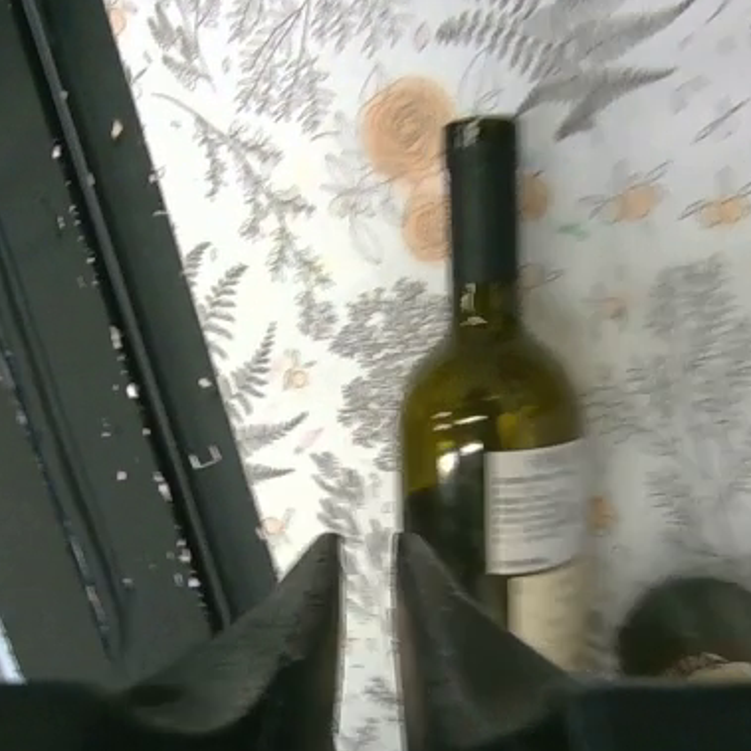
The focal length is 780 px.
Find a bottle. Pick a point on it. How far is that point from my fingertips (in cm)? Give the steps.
Where the fingertips would meet: pixel (363, 557), depth ≈ 14.9 cm
Bottle: pixel (494, 468), depth ≈ 27.8 cm
Forward = object depth − fingertip depth = 27.8 − 14.9 = 12.9 cm
Right of the fingertips ≈ 4.5 cm
Down from the fingertips ≈ -1.5 cm
Straight-line distance = √(forward² + right² + down²) = √(12.9² + 4.5² + (-1.5)²) = 13.7 cm
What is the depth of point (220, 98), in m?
0.335
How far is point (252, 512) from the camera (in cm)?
38.6
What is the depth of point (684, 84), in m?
0.301
